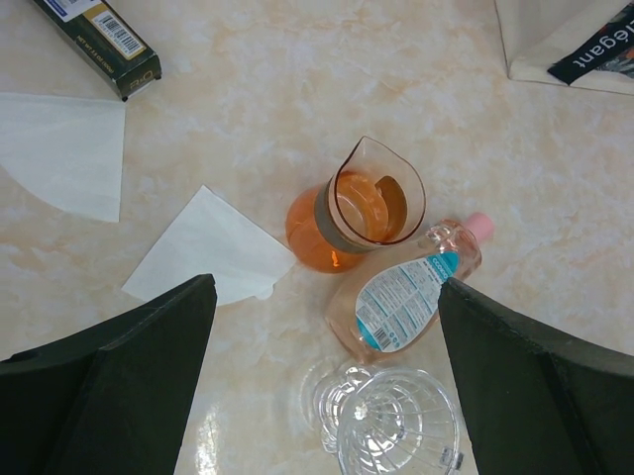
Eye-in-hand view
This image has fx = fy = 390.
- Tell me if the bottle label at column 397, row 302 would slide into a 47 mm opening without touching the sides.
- nope
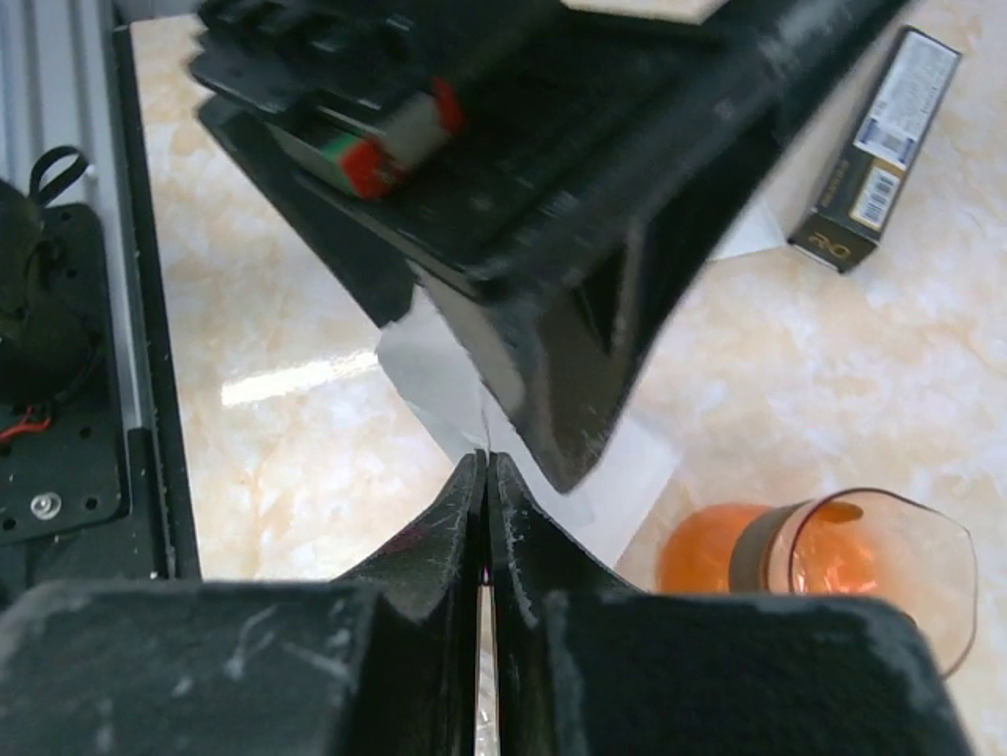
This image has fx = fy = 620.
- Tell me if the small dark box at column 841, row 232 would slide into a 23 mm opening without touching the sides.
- nope
